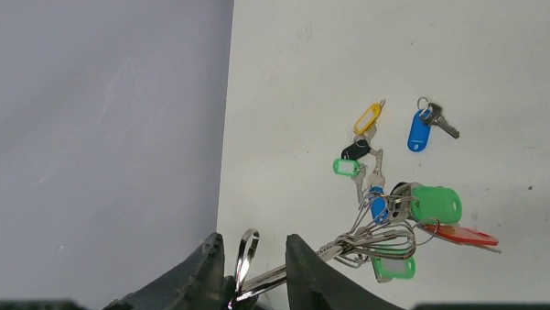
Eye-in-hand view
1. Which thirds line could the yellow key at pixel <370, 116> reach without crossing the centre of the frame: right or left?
right
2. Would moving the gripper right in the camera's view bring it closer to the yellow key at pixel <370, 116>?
yes
